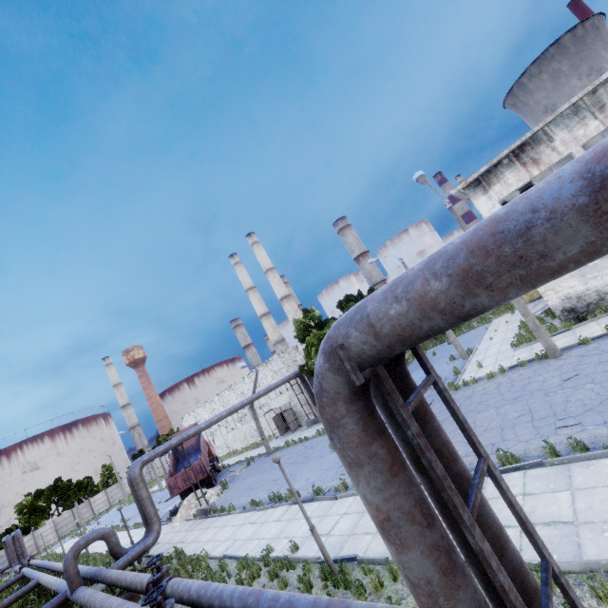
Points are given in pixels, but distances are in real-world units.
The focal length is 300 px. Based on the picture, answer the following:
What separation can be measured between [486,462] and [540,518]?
5.09 meters

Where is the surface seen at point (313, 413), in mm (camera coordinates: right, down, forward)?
(944, 11482, 31812)

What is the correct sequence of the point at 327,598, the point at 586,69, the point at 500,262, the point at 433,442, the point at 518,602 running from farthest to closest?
the point at 586,69
the point at 327,598
the point at 433,442
the point at 518,602
the point at 500,262

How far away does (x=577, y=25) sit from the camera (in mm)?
72438

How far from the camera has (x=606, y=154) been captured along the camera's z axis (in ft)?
5.26

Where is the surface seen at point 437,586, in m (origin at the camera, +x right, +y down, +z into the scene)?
(1.15, 2.44, 2.62)

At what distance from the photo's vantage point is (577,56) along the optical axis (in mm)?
73438

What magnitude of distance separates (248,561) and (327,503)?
3.52m

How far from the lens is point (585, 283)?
52.9 ft

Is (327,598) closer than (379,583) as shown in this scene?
Yes

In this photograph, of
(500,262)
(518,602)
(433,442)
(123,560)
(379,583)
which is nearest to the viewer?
(500,262)

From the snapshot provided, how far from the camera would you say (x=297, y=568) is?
9.27 meters

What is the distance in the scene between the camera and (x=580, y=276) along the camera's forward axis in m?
16.2

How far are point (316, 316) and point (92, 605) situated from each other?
22.1 metres

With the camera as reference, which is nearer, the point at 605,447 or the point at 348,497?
the point at 605,447

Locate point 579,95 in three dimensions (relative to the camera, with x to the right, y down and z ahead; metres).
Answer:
(13.35, -10.12, 14.76)

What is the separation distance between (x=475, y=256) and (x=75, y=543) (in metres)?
22.7

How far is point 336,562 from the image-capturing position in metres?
8.52

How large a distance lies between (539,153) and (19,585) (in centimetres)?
5901

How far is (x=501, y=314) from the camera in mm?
30953

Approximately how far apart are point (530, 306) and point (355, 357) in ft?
106

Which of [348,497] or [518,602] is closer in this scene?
[518,602]

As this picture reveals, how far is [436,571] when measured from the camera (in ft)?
8.66
